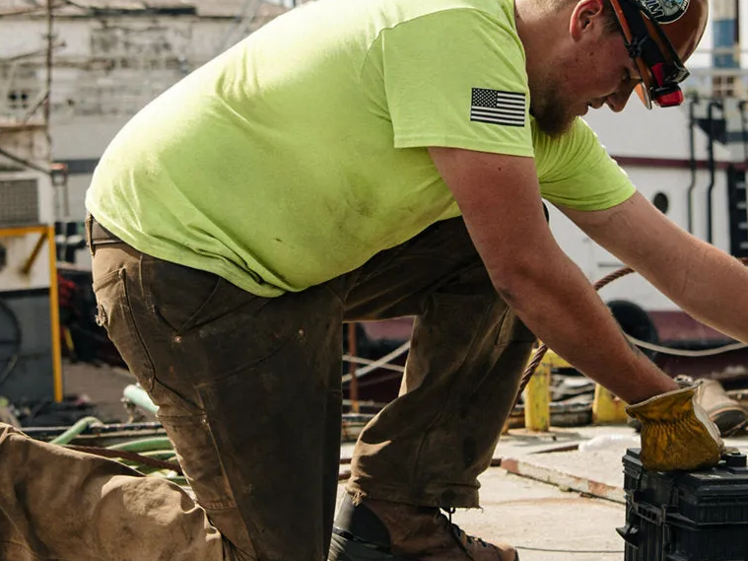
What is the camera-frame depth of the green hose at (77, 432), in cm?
466.4
